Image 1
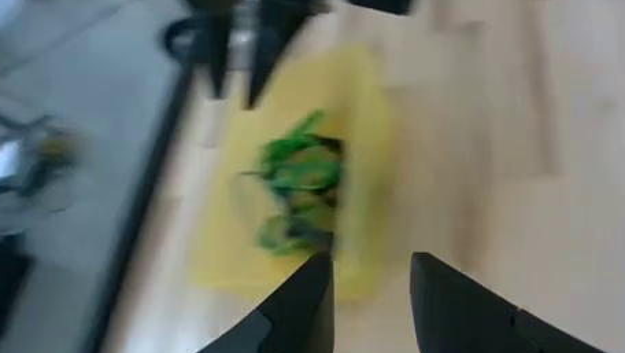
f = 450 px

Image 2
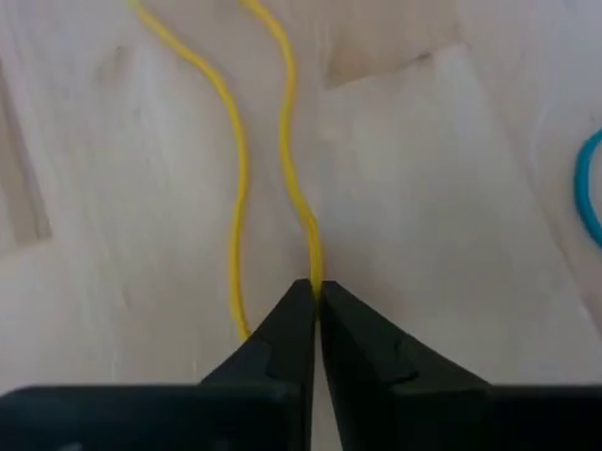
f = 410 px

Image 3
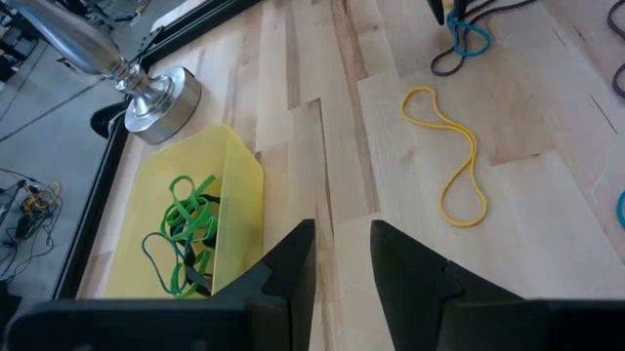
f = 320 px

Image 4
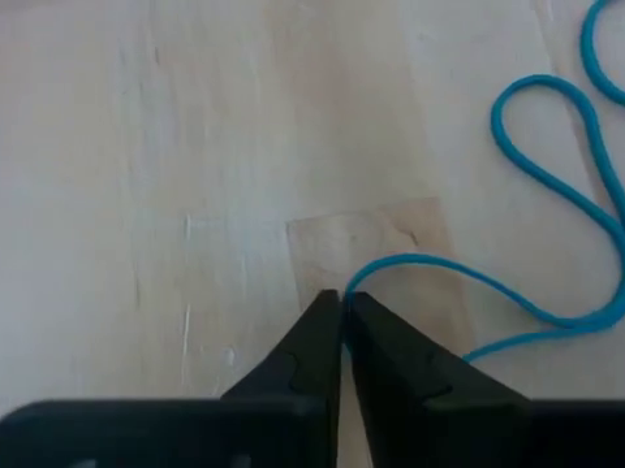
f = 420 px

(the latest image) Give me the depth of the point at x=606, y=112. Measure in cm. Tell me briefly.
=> Roughly 12 cm.
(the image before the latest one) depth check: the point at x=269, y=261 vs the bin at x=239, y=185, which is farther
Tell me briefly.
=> That's the bin at x=239, y=185.
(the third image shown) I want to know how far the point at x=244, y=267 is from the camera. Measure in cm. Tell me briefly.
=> Its depth is about 27 cm.
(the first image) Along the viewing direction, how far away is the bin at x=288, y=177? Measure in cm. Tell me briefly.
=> I'd estimate 36 cm.
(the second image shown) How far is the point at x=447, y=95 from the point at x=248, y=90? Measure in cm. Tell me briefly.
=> About 5 cm.
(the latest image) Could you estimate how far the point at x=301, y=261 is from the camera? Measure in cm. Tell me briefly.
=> 11 cm or so.
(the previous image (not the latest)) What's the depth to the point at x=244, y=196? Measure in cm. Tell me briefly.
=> 29 cm or so.
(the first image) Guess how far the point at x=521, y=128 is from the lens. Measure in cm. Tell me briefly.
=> About 29 cm.
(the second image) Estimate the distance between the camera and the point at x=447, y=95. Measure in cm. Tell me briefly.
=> Depth: 11 cm.
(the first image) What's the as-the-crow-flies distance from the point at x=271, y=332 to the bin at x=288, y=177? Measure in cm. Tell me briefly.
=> About 30 cm.
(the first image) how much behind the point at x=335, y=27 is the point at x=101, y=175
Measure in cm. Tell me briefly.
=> About 202 cm further away.
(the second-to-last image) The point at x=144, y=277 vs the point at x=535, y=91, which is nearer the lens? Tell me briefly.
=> Looks like the point at x=535, y=91.
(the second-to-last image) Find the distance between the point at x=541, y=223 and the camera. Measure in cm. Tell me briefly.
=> Its depth is about 20 cm.
